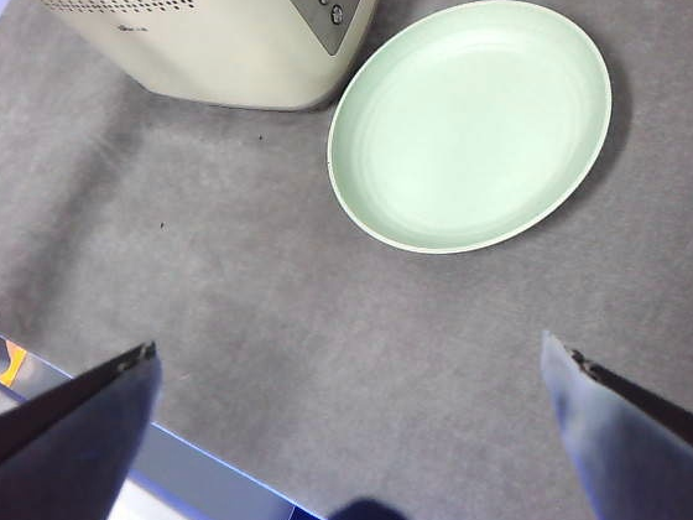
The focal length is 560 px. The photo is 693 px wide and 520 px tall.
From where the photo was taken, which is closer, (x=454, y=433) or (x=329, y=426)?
(x=454, y=433)

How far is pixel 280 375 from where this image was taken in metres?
0.408

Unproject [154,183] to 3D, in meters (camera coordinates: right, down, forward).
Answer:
(-0.183, -0.073, 0.535)

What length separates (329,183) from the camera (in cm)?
44.7

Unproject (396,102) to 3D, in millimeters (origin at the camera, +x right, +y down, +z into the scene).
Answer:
(39, -122, 429)

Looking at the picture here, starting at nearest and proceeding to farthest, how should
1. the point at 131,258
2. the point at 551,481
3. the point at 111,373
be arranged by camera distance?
the point at 111,373, the point at 551,481, the point at 131,258

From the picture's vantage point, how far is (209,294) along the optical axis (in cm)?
46.2

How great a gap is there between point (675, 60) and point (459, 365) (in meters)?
0.243

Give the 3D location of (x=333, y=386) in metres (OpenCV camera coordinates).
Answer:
(-0.009, 0.088, 0.387)

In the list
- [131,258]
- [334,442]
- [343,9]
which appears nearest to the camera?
[334,442]

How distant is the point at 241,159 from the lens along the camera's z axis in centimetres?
49.8

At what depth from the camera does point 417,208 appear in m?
0.394

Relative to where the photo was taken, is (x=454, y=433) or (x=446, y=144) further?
(x=446, y=144)

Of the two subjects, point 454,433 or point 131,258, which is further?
point 131,258

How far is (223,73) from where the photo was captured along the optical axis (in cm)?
44.4

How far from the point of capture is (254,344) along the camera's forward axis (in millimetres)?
427

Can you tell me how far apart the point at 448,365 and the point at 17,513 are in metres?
0.298

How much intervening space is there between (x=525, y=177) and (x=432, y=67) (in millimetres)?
127

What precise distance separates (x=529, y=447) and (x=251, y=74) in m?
0.327

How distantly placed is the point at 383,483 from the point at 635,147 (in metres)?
0.264

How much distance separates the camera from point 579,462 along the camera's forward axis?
11.8 cm

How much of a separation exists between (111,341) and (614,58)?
453mm

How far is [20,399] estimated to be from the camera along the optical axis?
53.1cm
